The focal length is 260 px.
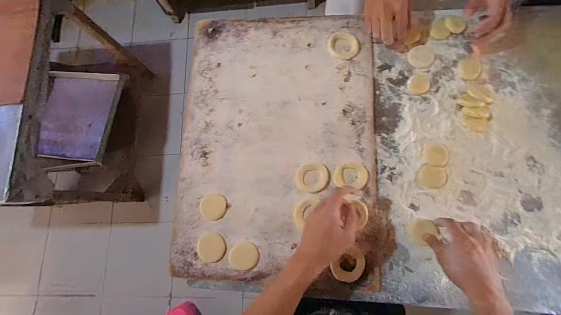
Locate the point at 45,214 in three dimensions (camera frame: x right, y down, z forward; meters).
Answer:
(-1.552, 0.381, 1.689)

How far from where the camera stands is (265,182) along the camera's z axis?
21.60 inches

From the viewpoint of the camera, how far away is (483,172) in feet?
1.704

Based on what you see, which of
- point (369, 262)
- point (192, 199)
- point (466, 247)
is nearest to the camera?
point (466, 247)

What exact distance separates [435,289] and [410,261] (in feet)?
0.200

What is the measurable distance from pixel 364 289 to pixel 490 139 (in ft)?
1.301

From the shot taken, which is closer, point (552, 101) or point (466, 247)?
point (466, 247)

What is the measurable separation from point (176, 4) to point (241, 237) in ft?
5.810

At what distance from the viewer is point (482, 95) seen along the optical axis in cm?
54.3

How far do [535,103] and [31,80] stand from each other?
58.65 inches

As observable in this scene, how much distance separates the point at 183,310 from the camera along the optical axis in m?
1.314

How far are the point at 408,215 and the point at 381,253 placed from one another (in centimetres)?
9.5

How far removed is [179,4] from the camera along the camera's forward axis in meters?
1.701

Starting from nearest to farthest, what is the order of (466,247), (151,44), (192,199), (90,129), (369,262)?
(466,247), (369,262), (192,199), (90,129), (151,44)

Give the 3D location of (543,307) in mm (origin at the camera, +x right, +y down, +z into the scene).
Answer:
(476, 272, 461)

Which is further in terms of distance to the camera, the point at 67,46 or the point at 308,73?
the point at 67,46

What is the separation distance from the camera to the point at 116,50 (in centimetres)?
142.7

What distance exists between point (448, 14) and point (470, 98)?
0.207 meters

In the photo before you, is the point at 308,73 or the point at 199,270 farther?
the point at 308,73

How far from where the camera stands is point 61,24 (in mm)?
1789

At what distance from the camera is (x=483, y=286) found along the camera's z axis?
1.205 feet

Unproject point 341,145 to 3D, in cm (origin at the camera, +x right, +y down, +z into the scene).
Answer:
(13.1, -2.7, 55.1)

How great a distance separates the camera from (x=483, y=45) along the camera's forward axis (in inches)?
21.81
